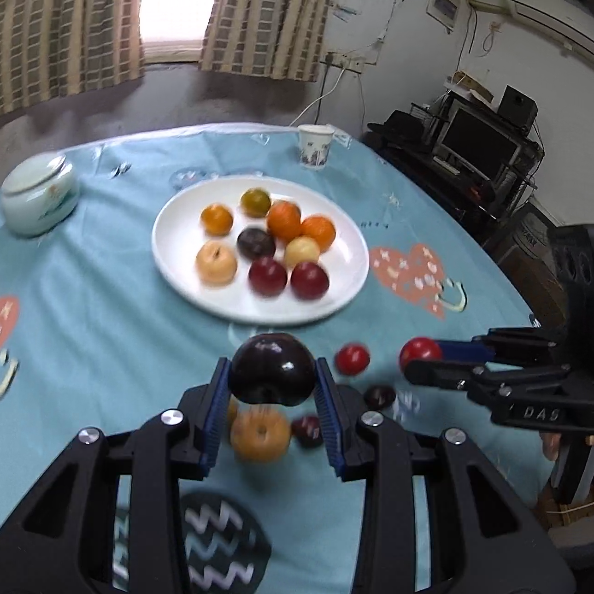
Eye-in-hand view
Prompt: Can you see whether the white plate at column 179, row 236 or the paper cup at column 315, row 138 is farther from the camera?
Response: paper cup

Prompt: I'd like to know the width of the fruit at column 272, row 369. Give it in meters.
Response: 0.033

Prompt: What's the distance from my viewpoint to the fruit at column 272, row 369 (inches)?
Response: 4.0

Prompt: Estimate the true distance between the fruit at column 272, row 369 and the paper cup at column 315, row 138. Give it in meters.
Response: 0.484

